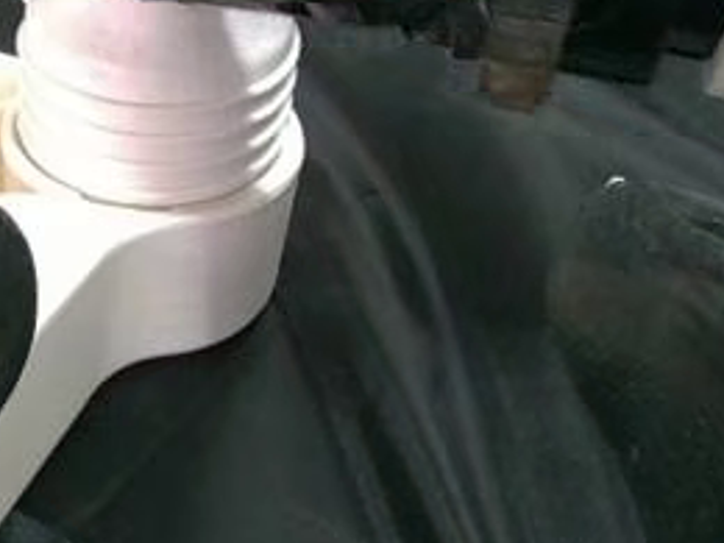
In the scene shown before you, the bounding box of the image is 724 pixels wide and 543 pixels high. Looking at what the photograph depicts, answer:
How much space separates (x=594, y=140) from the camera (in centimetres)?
28.9

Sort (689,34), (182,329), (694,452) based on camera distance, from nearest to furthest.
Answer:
1. (694,452)
2. (689,34)
3. (182,329)

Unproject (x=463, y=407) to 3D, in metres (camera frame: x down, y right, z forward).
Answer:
(0.024, 0.017, 0.208)

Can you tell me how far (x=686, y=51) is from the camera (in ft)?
0.486

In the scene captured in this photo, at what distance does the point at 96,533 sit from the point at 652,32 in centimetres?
11.0

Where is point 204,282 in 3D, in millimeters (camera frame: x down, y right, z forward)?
(2, -27, 194)

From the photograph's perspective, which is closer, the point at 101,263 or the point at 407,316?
the point at 101,263

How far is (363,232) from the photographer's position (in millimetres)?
242

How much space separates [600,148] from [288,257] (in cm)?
9.5

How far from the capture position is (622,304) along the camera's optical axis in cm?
9.2

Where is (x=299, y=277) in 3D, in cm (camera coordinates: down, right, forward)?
(0.1, -1.3, 22.9)

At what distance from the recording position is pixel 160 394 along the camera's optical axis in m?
0.201

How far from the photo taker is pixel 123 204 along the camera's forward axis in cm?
17.9

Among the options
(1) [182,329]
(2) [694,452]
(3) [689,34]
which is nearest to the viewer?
(2) [694,452]

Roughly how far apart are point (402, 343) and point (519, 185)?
0.063 meters

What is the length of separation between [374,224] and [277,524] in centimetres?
8.3

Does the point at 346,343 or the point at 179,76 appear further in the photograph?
the point at 346,343

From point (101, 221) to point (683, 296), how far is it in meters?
0.114

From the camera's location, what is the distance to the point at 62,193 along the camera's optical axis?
0.180 meters

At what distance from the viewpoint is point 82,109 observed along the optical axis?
0.559 feet

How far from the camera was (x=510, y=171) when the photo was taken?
269 mm

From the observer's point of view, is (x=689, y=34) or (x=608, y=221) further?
(x=689, y=34)

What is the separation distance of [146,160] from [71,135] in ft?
0.041
